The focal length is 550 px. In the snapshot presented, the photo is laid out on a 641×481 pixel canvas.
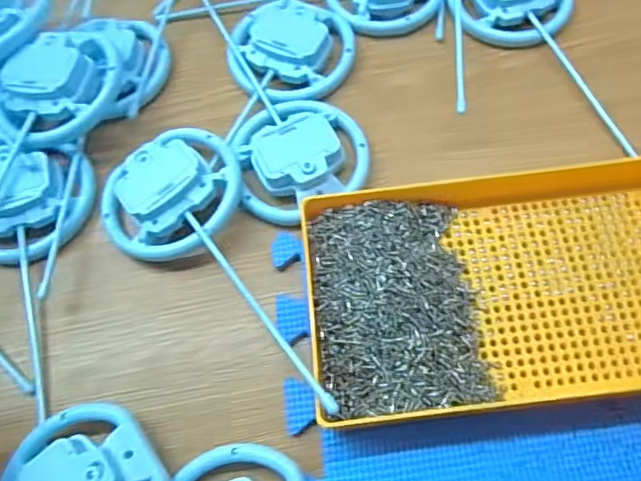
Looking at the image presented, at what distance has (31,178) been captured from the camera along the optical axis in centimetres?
41.5

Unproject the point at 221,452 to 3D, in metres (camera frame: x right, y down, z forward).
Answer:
(-0.058, 0.125, 0.331)

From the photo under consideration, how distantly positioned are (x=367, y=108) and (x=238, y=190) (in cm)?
13.4

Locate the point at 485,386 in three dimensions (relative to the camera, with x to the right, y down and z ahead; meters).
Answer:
(0.098, 0.087, 0.323)

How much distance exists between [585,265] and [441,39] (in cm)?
23.0

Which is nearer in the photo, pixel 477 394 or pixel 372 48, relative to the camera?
pixel 477 394

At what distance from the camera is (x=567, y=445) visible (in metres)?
0.320

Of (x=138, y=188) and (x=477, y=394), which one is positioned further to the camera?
(x=138, y=188)

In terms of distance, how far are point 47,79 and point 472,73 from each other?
1.098ft

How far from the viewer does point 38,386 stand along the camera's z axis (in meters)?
0.371

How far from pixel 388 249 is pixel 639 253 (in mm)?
168

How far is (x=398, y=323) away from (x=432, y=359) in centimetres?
2.8

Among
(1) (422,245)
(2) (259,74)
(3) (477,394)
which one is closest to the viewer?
(3) (477,394)

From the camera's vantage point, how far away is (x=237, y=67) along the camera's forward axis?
458 millimetres

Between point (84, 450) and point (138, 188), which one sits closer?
point (84, 450)

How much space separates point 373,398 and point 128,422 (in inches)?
5.75

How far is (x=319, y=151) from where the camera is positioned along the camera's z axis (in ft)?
1.301

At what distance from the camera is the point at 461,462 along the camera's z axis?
32.4 cm

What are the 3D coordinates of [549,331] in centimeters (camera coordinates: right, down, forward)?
(14.4, 5.7, 33.9)

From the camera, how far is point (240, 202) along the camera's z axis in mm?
403

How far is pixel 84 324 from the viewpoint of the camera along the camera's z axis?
0.398 m

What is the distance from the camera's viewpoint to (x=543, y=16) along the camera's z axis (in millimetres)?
461

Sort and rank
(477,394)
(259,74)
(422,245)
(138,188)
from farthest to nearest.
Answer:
(259,74), (138,188), (422,245), (477,394)
